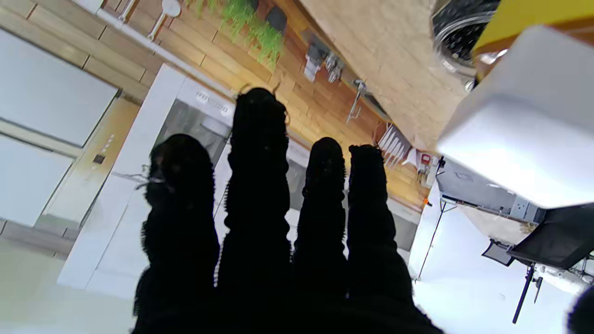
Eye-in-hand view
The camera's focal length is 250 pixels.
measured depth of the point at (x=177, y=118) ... 482 mm
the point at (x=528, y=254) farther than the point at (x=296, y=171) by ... 712 mm
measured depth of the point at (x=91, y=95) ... 396 mm
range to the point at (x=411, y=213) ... 1071 mm
